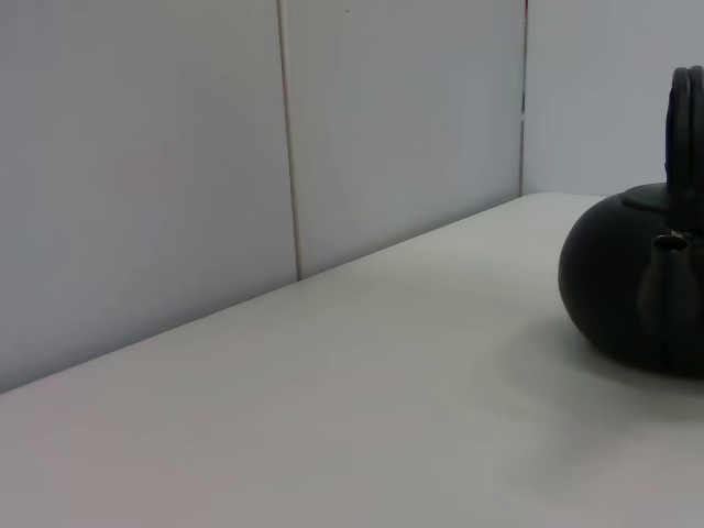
the point at (x=609, y=487) distance to camera	26.6 cm
the point at (x=367, y=484) distance to camera	27.7 cm
the point at (x=501, y=270) distance to camera	54.6 cm
the point at (x=475, y=162) distance to camera	74.1 cm
the point at (x=468, y=88) distance to camera	70.4 cm
the point at (x=26, y=64) distance to camera	36.6 cm
estimated depth of the point at (x=659, y=310)	30.0 cm
